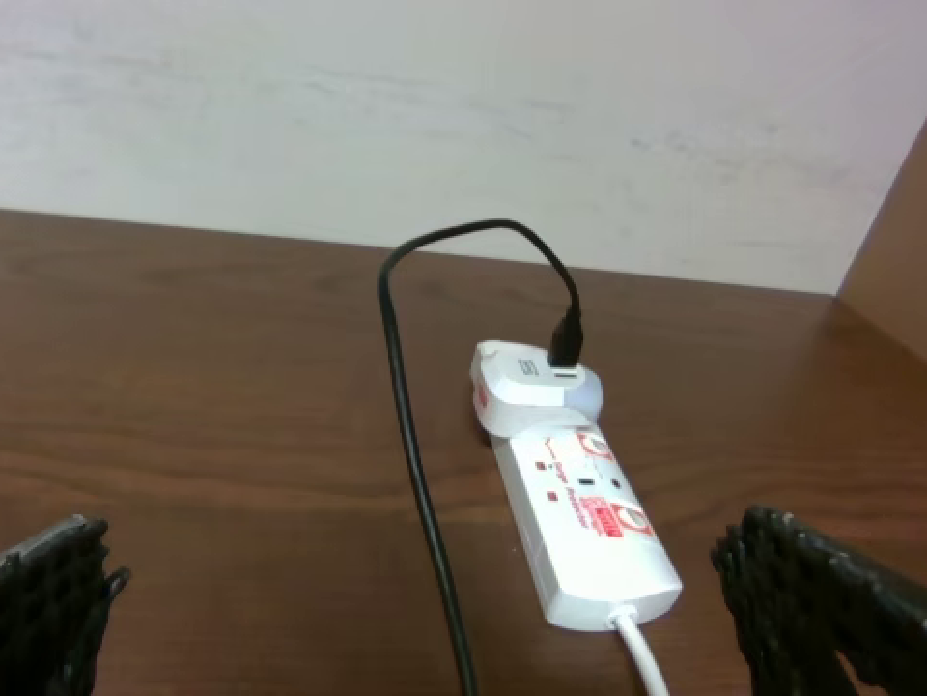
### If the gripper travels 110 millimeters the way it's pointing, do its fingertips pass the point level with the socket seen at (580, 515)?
no

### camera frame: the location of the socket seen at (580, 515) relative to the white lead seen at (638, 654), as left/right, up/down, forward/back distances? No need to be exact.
left: 12 millimeters, then up: 47 millimeters, then forward: 42 millimeters

